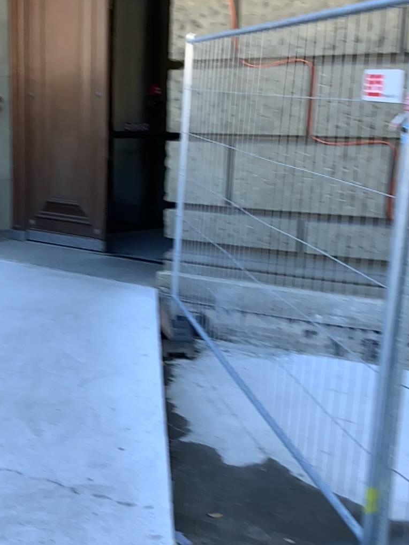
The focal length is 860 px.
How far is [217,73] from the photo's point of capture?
15.6ft

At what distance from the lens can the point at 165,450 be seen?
4.10 metres

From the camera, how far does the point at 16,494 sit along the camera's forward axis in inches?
129

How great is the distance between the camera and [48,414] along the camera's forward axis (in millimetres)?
4084

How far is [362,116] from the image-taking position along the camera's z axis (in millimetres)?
3007

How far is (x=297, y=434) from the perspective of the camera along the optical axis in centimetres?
442

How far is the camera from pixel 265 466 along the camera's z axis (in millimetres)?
4034

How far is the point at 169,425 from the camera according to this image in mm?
4527
